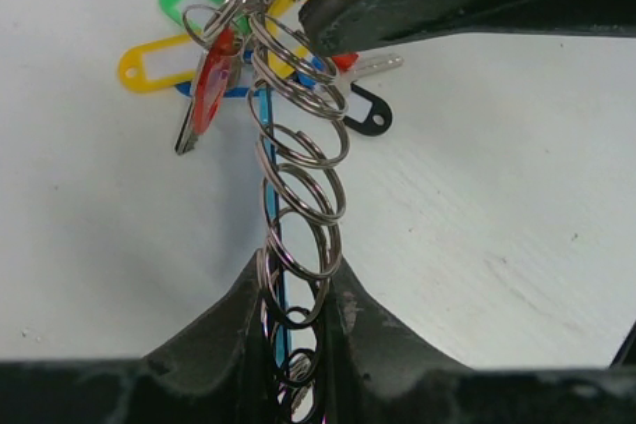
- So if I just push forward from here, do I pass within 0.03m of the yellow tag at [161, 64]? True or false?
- False.
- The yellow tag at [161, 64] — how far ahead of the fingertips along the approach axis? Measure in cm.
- Something like 12.1cm.
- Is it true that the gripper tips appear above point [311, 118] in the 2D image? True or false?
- False.
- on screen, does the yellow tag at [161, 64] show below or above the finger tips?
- In the image, the yellow tag at [161, 64] is above the finger tips.
